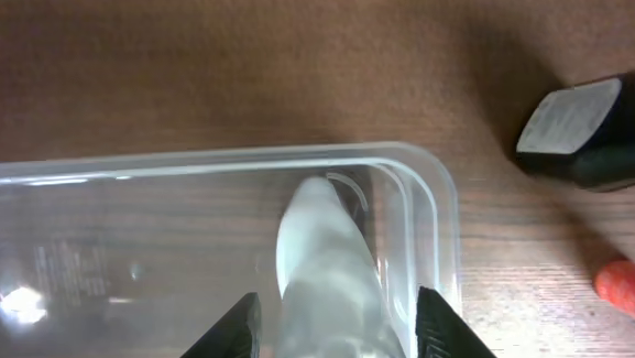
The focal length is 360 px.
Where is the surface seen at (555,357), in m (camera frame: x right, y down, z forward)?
(0.148, 0.111, 0.216)

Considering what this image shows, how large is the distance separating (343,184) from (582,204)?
0.141 metres

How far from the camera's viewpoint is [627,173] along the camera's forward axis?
134 mm

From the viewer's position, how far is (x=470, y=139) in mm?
204

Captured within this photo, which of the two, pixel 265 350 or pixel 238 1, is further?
pixel 265 350

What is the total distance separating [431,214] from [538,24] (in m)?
0.122

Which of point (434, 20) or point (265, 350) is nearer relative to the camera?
point (434, 20)

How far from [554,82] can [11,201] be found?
0.327 metres

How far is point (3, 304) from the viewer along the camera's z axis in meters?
0.224

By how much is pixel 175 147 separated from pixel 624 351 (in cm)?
30.1

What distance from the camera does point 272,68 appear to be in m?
0.204

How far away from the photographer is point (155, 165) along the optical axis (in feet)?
0.693

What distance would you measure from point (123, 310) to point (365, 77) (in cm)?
20.4

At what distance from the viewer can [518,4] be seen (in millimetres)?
195

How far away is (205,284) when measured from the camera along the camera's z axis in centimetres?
21.8

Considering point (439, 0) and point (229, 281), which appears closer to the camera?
point (439, 0)

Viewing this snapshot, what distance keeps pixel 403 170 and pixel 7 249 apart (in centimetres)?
24.5

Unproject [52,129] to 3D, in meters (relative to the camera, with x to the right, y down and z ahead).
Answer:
(-0.156, -0.029, 0.211)

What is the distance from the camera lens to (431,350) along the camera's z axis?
77 mm

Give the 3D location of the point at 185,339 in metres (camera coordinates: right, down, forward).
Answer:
(-0.082, 0.100, 0.223)

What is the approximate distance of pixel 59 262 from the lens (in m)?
0.220
